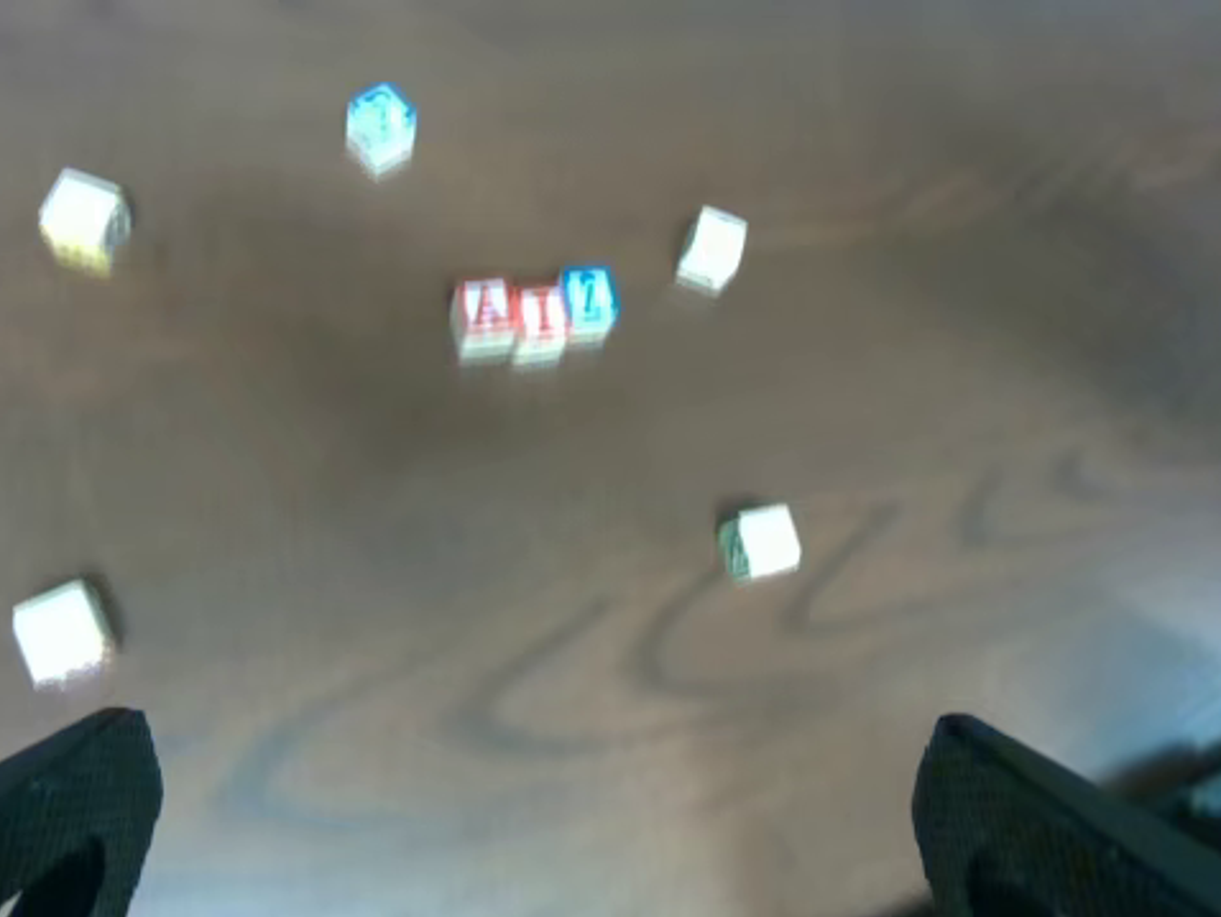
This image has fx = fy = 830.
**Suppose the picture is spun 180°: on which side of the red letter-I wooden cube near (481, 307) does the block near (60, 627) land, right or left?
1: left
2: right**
2

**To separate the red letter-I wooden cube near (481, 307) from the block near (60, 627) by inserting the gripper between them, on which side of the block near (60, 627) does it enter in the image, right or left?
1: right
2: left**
1

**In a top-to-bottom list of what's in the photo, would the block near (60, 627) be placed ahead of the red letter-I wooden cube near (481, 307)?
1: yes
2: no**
2

